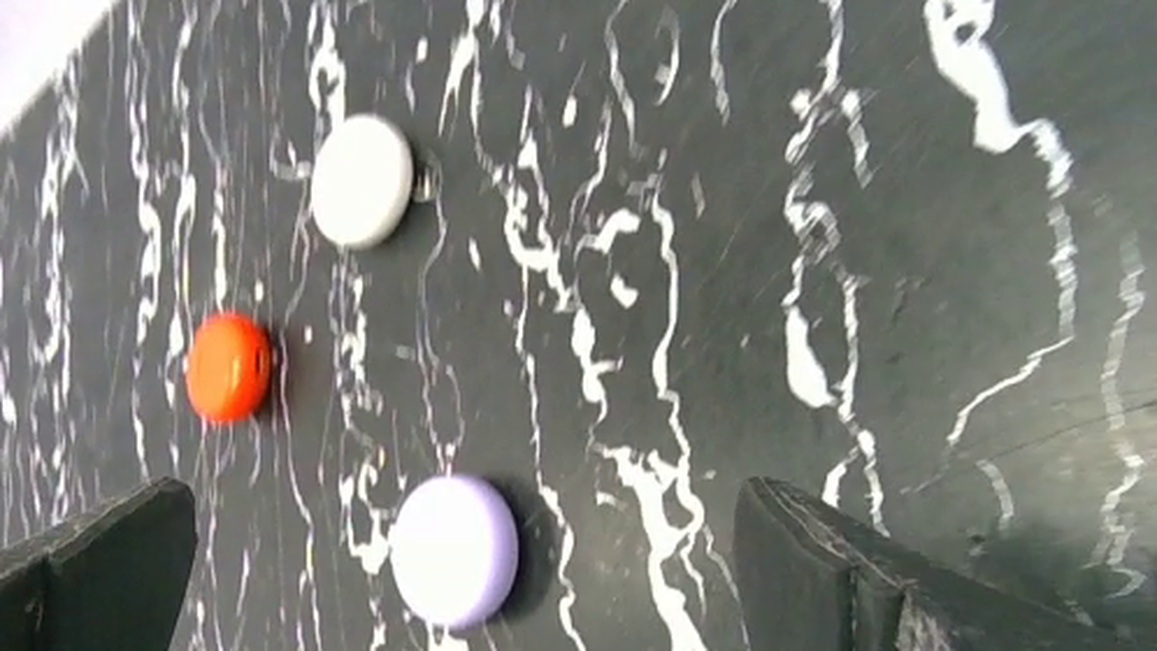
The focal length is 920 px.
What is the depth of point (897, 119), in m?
0.226
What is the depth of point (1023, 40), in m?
0.208
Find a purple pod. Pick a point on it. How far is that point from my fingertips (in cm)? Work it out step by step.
Where the fingertips would meet: at (462, 495), depth ≈ 14.9 cm
Purple pod: at (456, 554), depth ≈ 28.8 cm
Forward = object depth - fingertip depth = 28.8 - 14.9 = 13.9 cm
Right of the fingertips ≈ -1.0 cm
Down from the fingertips ≈ 3.4 cm
Straight-line distance = sqrt(forward^2 + right^2 + down^2) = sqrt(13.9^2 + (-1.0)^2 + 3.4^2) = 14.3 cm
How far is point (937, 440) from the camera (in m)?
0.211
